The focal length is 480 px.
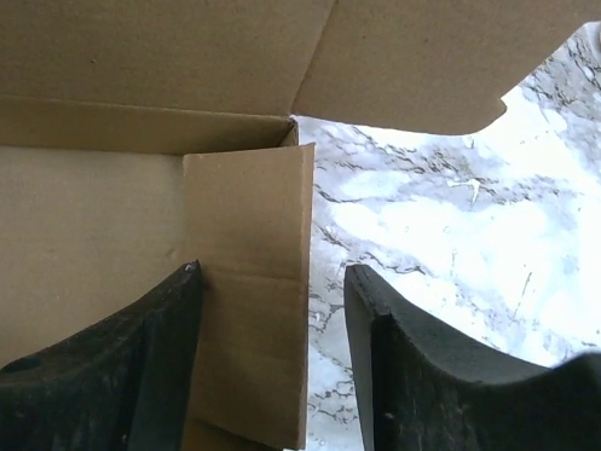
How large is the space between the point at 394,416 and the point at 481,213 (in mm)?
145

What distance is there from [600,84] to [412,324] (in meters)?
0.19

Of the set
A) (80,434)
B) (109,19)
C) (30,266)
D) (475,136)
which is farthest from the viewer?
(475,136)

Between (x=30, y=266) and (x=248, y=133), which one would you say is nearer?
(x=248, y=133)

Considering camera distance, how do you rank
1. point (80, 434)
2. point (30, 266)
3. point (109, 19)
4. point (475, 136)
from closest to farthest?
1. point (80, 434)
2. point (109, 19)
3. point (30, 266)
4. point (475, 136)

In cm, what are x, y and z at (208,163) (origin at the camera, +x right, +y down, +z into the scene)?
(-2.8, -1.9, 14.6)

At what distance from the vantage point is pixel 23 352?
0.17 meters

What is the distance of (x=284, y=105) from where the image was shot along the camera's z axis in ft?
0.40

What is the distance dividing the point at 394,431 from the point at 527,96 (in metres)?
0.18

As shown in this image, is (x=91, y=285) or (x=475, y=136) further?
(x=475, y=136)

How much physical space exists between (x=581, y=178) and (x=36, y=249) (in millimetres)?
231

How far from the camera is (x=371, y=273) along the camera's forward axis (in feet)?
0.44

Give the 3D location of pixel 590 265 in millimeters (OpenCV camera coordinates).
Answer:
(136, 19, 223)

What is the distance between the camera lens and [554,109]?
215 millimetres

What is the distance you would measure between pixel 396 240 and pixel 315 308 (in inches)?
1.73

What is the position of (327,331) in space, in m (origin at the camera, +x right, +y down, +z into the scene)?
(0.011, 0.043, 0.192)

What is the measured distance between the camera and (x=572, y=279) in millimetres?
220

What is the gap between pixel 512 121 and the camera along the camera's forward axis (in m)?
0.21

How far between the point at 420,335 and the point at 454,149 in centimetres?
13.4

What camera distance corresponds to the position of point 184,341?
11.8 centimetres

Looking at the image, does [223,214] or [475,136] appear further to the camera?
[475,136]

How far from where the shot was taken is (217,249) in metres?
0.14

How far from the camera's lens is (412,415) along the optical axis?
0.07 m
